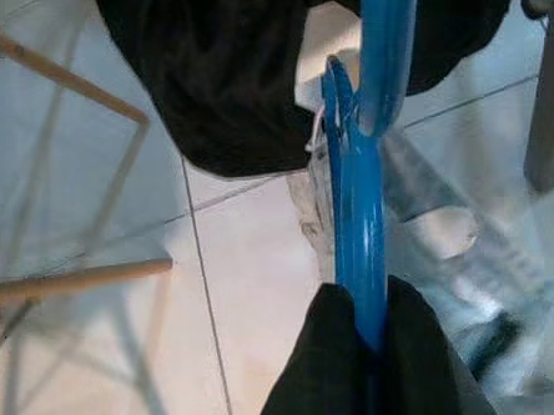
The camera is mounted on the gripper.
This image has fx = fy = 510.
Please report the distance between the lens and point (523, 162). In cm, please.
About 62.2 centimetres.
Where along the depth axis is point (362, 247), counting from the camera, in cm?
About 8.4 centimetres.
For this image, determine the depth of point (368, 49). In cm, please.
About 7.4 centimetres.
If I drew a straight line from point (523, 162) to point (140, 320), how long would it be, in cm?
About 58.5 centimetres.
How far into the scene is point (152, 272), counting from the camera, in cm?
About 77.2 centimetres.
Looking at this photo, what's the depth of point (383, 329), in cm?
About 7.9 centimetres.
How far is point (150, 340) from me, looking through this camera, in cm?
About 76.1 centimetres.
